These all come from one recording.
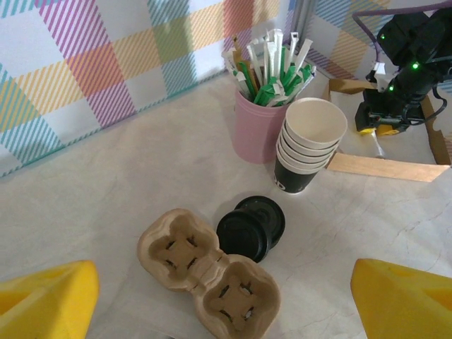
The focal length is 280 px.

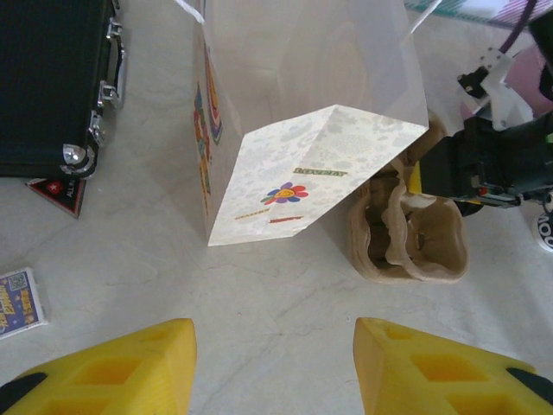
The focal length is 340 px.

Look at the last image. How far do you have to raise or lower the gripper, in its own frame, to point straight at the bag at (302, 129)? 2.9 cm up
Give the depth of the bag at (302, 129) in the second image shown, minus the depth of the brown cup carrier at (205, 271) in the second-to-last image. -19.9 cm
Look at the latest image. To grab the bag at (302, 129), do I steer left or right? right
